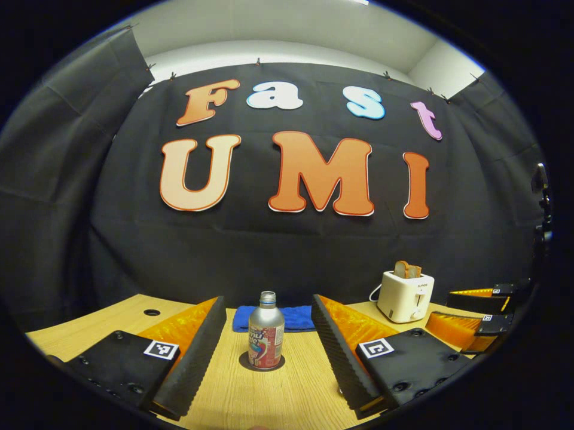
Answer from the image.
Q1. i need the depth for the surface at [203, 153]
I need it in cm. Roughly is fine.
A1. 56 centimetres

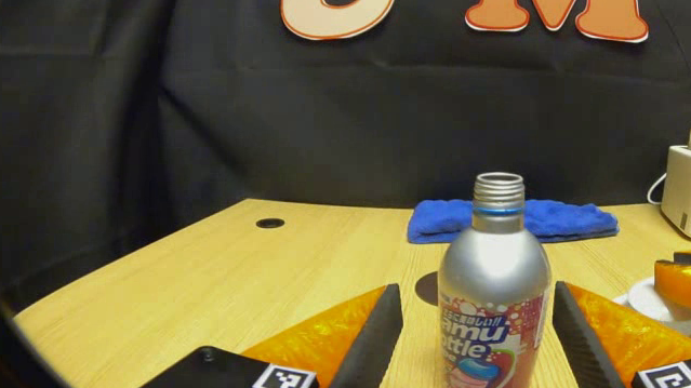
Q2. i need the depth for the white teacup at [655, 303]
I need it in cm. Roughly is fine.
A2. 16 centimetres

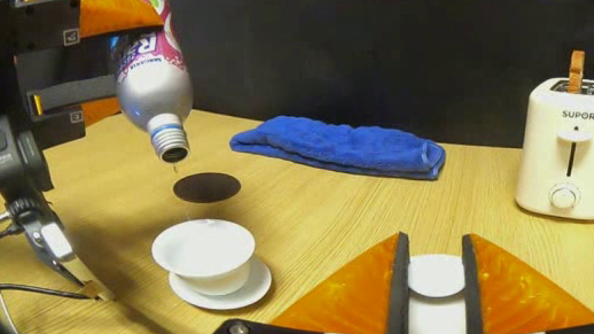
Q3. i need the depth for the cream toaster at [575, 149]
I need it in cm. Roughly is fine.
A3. 29 centimetres

